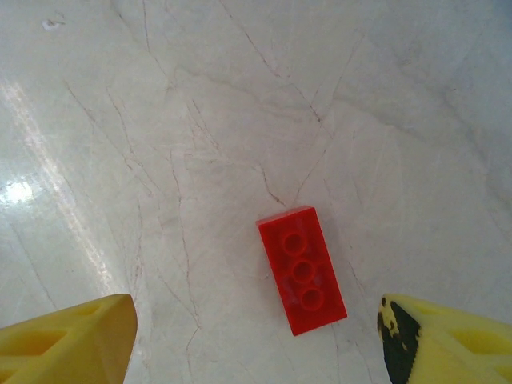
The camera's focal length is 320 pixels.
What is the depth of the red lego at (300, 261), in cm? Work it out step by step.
Actual size ≈ 6.5 cm
Edge pixels: (284, 213), (321, 325)
Size in pixels = sqrt((321 - 284)^2 + (325 - 213)^2) = 118 px
Depth = focal length * actual size / size in pixels = 320 * 6.5 / 118 = 17.6 cm
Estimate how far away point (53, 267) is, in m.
0.178
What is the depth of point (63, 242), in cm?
17.8
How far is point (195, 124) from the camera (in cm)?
18.2
